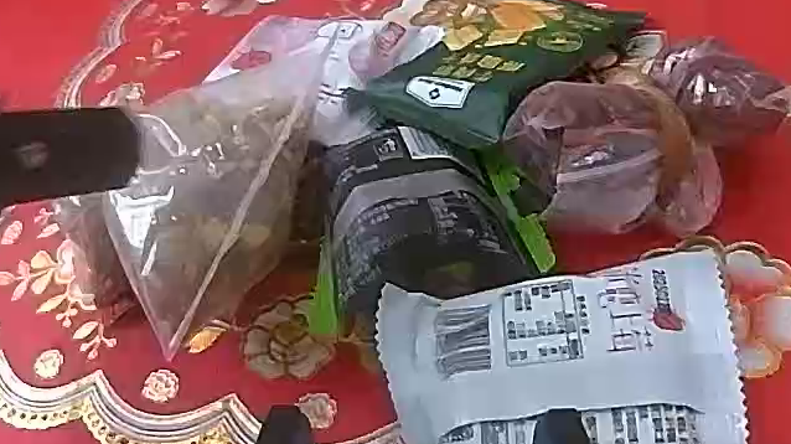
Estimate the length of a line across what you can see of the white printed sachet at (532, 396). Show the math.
Real size ~ 8.0 cm
Edges: (394, 413), (740, 372)
Size in the image = sqrt((740 - 394)**2 + (413 - 372)**2) = 348 px
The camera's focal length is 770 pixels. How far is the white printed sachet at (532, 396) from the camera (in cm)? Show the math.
Depth = focal length * real size / size in the image = 770 * 8.0 / 348 = 17.7 cm
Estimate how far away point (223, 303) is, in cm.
19.2
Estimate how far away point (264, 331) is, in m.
0.217
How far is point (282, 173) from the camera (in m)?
0.199
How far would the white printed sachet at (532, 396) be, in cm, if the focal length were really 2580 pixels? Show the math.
Depth = focal length * real size / size in the image = 2580 * 8.0 / 348 = 59.3 cm
